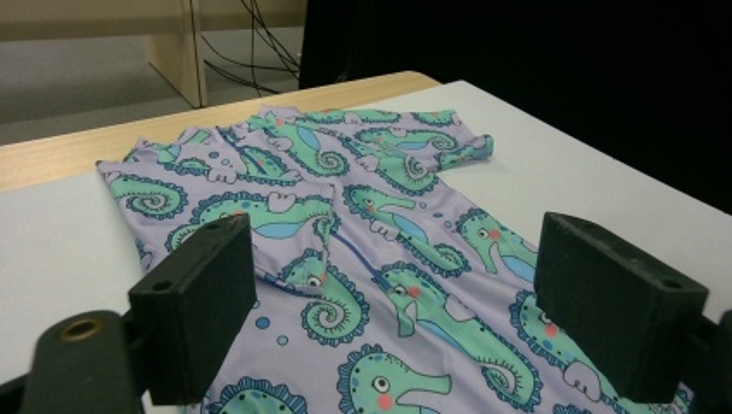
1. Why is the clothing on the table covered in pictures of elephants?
The pictures on it are of seahorses, not elephants.
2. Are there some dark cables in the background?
Yes, near the top.
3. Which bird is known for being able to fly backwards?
The hummingbird
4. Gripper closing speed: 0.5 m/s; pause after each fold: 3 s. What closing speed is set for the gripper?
0.5 m/s
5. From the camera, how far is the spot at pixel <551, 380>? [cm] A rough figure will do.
The spot at pixel <551, 380> is at a depth of 22 cm.
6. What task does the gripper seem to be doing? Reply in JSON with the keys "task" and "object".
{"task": "folding or handling clothing", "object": "patterned garment"}
